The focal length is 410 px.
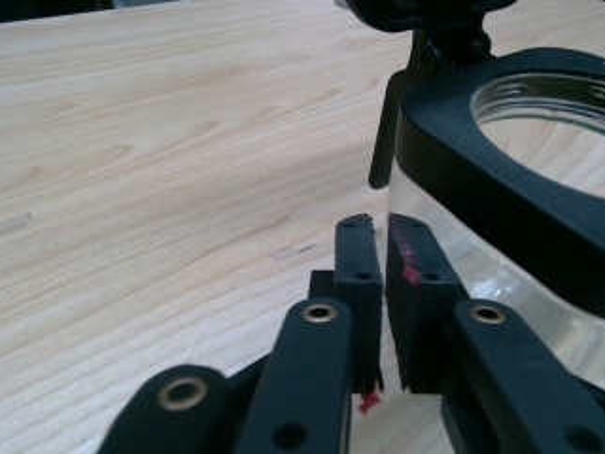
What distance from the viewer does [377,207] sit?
190mm

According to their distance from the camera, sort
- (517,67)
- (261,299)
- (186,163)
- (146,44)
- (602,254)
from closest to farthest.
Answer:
(602,254) < (517,67) < (261,299) < (186,163) < (146,44)

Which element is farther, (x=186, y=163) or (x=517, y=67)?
(x=186, y=163)

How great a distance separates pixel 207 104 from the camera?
10.28 inches

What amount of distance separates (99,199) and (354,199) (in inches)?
4.67

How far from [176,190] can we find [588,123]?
0.170 metres

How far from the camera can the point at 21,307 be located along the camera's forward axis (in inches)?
6.17

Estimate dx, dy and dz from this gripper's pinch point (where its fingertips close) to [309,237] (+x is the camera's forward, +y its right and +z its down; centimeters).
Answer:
(6.5, -1.7, -0.3)

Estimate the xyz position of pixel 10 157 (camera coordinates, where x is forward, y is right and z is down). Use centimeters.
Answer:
(22.3, -14.9, -3.5)

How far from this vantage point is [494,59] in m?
0.111

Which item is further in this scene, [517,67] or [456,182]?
[517,67]

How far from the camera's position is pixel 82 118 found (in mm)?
251

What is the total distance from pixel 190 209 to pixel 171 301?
0.051 m

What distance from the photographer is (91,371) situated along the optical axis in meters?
0.138

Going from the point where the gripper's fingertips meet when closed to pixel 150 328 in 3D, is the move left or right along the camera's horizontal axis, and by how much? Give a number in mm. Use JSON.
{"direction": "left", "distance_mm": 73}

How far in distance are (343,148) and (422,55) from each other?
0.112 meters

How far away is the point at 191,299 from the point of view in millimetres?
156

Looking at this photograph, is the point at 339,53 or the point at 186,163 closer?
the point at 186,163

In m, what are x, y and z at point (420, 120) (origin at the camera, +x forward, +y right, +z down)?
(0.088, 0.026, -0.023)

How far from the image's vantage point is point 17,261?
172 mm

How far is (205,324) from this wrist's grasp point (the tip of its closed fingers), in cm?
7.0

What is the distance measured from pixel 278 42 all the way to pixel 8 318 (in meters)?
0.270

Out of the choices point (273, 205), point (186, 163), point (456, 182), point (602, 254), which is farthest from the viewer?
point (186, 163)

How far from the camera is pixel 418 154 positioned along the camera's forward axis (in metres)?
0.089

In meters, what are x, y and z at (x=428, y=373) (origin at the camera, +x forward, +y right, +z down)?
(0.076, 0.024, 0.028)

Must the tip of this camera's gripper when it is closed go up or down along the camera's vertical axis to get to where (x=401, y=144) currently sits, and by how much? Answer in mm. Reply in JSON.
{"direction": "up", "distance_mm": 26}

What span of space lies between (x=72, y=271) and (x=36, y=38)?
26.4 cm
